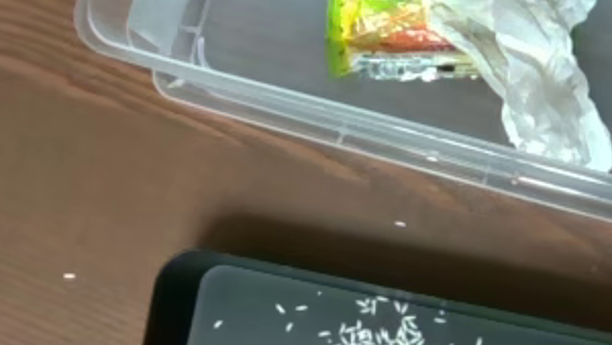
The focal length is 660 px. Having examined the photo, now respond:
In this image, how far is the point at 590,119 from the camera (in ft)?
1.07

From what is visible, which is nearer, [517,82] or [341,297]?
[517,82]

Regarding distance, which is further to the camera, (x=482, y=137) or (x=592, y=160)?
(x=482, y=137)

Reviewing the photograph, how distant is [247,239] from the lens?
392 mm

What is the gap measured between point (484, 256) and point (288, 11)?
18.3 cm

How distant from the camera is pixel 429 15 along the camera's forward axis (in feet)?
1.13

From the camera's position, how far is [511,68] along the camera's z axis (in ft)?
1.06

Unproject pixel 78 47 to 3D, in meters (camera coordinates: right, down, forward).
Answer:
(-0.145, -0.079, 0.431)

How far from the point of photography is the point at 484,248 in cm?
36.2

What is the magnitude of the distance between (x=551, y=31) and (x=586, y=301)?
5.66 inches

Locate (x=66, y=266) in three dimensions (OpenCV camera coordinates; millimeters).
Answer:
(-149, 59, 416)

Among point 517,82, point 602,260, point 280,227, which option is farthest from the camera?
point 280,227

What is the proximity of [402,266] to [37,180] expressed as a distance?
237mm

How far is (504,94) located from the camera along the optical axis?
32.5cm

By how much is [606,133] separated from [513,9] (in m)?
0.08

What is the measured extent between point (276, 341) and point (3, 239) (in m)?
0.19

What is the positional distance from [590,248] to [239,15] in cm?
24.2

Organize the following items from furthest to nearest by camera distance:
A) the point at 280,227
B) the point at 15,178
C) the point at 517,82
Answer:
the point at 15,178
the point at 280,227
the point at 517,82

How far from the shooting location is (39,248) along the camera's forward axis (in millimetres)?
421

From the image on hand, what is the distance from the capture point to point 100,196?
1.364ft

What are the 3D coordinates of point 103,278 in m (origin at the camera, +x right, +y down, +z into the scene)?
(-0.124, 0.065, 0.409)

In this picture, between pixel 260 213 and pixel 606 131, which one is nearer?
pixel 606 131

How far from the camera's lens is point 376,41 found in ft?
1.17
